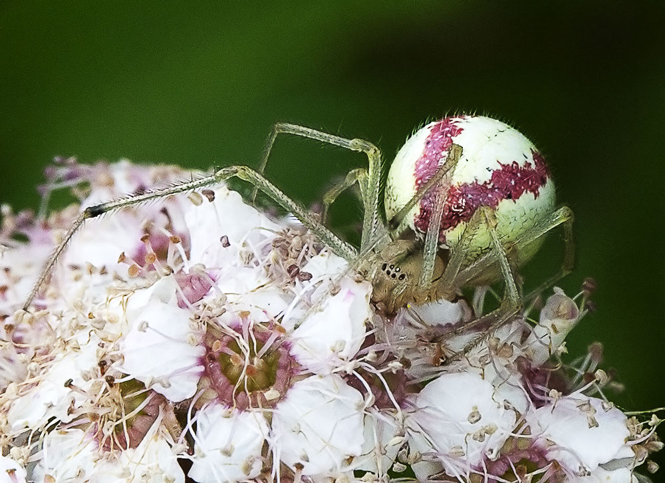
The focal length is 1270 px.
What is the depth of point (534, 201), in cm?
3.4
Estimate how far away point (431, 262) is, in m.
0.03
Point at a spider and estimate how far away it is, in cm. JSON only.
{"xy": [426, 211], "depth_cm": 3.4}
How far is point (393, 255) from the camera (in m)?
0.04
